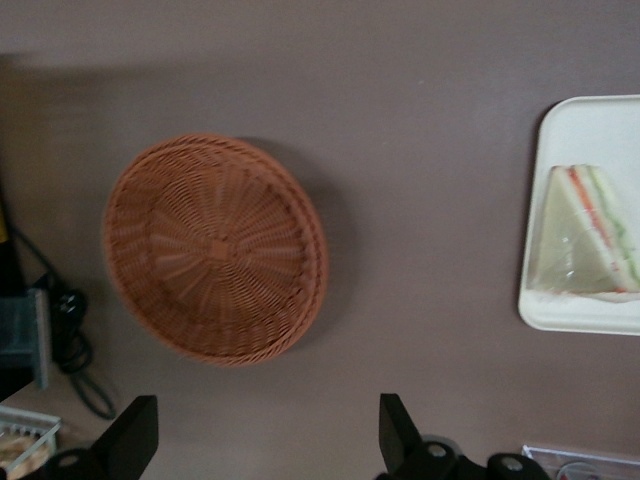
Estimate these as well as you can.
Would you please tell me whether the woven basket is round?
Yes, the woven basket is round.
In the actual world, the reddish-brown wicker basket at pixel (215,245) is how far from the sandwich at pixel (590,235), in meters?
A string stretched from the reddish-brown wicker basket at pixel (215,245) to the sandwich at pixel (590,235) would measure 0.446 meters.
Find the depth of the sandwich at pixel (590,235). Answer in meters.
The sandwich at pixel (590,235) lies at roughly 0.433 meters from the camera.
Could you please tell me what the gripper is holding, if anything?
The gripper does not appear to be holding anything.
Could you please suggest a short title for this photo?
Tabletop with basket and sandwich
Checking: how far is the cream tray at pixel (585,131) from the spot at pixel (230,244), in meters?
The Euclidean distance from the cream tray at pixel (585,131) to the spot at pixel (230,244) measures 0.427 meters.
